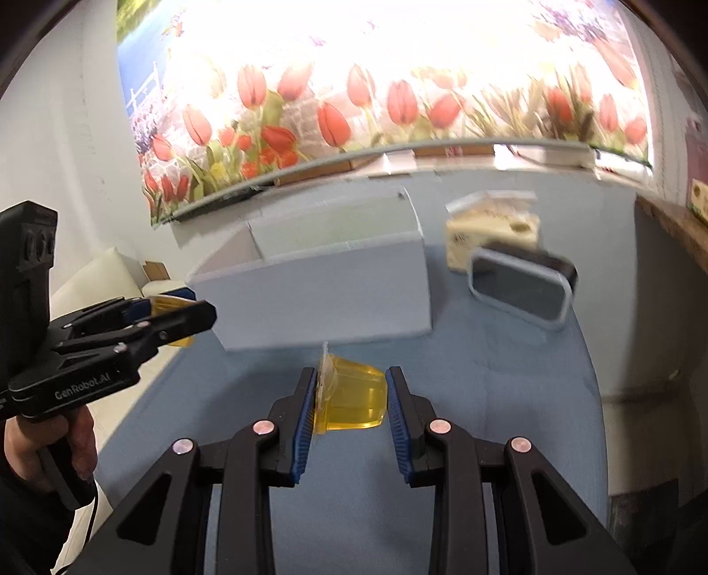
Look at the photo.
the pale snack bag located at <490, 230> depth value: 31cm
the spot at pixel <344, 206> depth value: 42cm
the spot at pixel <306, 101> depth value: 43cm
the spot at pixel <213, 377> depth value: 32cm
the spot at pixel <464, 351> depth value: 27cm
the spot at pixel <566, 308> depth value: 22cm
